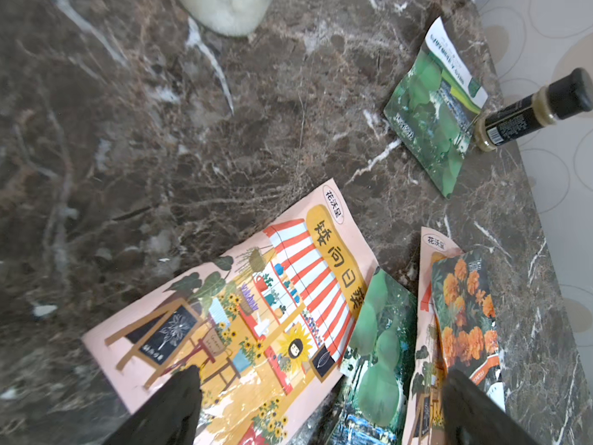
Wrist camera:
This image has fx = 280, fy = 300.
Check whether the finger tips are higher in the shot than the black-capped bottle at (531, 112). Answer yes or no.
No.

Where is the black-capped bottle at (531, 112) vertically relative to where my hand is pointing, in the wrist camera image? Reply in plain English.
2.1 inches up in the wrist view.

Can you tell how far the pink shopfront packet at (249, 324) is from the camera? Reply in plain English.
Around 6.5 inches.

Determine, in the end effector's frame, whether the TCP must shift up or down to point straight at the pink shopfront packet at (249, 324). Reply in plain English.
It's down in the gripper's frame.

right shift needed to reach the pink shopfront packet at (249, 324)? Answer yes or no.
No.

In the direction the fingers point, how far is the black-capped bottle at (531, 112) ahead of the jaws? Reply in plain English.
Estimated 10.1 inches.

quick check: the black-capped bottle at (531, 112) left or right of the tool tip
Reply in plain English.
Easy: right.

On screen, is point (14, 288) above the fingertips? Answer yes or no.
Yes.

